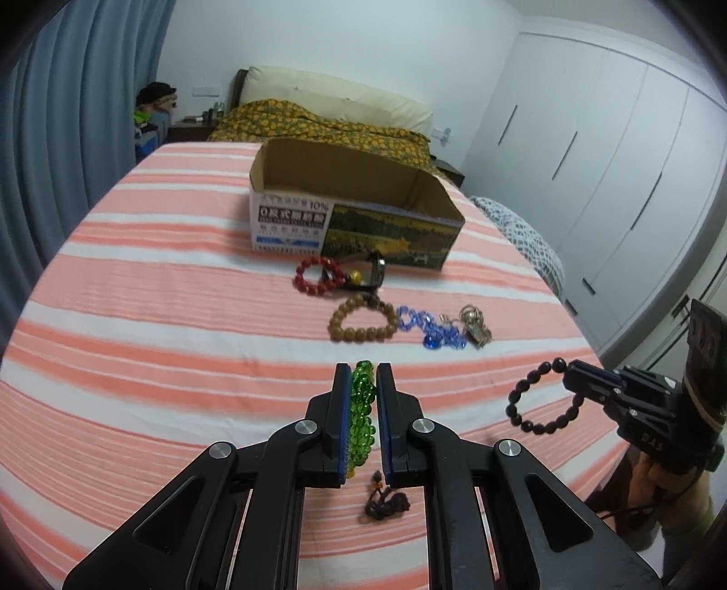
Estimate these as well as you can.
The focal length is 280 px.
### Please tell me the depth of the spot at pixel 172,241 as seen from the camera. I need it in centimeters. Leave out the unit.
29.0

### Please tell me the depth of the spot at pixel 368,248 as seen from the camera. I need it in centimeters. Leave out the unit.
35.5

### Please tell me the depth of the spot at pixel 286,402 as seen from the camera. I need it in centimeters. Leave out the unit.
20.8

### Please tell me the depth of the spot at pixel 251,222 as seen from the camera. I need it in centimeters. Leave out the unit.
29.5

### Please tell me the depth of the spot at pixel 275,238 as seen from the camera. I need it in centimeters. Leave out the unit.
31.4

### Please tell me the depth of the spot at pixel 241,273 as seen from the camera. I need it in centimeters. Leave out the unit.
29.0

